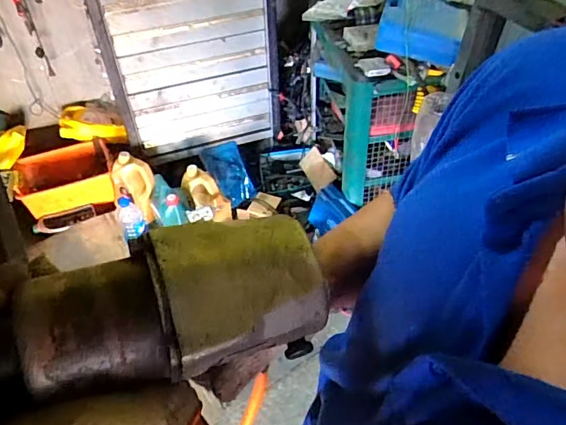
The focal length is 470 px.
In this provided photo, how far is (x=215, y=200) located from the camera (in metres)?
1.90

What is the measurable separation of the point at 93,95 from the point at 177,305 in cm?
231.8

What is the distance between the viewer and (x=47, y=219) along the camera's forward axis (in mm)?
2011

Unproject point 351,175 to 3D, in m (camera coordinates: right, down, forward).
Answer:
(0.257, -0.139, 1.790)

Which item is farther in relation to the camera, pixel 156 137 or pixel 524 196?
pixel 156 137

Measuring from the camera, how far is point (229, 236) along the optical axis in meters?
0.24

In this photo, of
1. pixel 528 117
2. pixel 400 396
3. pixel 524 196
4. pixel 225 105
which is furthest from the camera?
pixel 225 105

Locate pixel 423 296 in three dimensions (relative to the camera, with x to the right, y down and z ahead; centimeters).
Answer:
(8.1, 4.8, 27.3)

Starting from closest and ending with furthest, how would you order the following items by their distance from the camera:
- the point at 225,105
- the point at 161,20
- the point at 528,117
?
the point at 528,117 → the point at 161,20 → the point at 225,105

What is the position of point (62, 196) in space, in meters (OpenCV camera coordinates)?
(-0.927, -0.066, 1.990)

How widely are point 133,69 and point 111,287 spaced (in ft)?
5.94

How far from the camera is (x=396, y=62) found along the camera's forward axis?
1498mm

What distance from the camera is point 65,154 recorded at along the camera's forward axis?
2.12 m

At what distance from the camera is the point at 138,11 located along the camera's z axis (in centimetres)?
171.3

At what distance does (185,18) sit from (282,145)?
820 mm

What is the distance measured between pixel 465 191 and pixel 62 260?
6.421ft

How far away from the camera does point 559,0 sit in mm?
1303

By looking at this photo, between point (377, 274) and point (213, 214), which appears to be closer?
point (377, 274)

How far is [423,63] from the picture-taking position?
1466mm

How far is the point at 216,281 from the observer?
0.22 meters

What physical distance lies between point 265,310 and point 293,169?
2.13 m

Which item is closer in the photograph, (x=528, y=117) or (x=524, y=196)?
(x=524, y=196)

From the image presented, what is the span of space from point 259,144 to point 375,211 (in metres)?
1.94
